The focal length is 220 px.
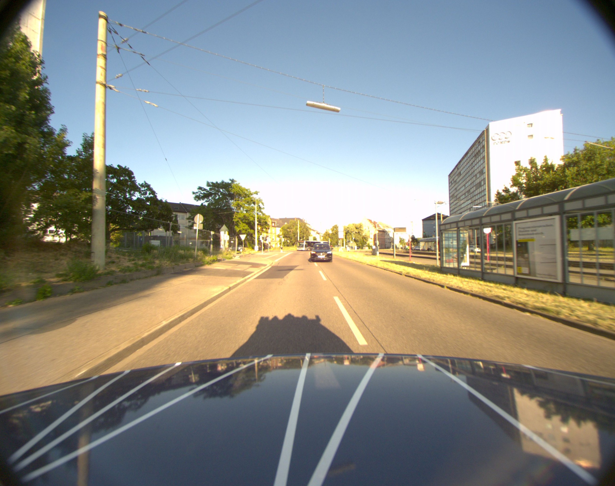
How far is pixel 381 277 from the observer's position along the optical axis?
10.1 m

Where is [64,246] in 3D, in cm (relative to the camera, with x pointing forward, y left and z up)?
(824, 932, -3)

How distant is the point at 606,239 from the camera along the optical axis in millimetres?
5051

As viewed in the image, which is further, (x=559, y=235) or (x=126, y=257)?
(x=126, y=257)

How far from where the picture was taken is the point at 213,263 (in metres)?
14.4

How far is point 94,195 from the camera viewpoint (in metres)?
7.51

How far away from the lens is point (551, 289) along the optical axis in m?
6.19

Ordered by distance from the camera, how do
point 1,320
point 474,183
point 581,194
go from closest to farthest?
1. point 1,320
2. point 581,194
3. point 474,183

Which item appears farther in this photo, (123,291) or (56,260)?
(56,260)

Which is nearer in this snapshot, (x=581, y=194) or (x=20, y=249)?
(x=581, y=194)

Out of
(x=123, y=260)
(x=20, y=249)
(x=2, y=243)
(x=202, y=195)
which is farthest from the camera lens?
(x=202, y=195)

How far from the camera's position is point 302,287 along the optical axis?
8289 millimetres

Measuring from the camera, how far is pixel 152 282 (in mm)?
8426

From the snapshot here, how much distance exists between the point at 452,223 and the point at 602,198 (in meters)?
5.82

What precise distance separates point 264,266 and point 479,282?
483 inches

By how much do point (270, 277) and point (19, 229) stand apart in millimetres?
8380

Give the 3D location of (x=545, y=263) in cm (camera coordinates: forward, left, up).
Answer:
(630, -690, -52)

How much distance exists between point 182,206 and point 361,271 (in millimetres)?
76033

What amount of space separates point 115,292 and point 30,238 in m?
3.20

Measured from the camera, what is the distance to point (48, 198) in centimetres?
695

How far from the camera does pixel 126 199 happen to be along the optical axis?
92.4 feet

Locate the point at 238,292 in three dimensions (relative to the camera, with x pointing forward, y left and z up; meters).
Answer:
(7.71, 2.49, -1.69)

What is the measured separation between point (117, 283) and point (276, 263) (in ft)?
41.3
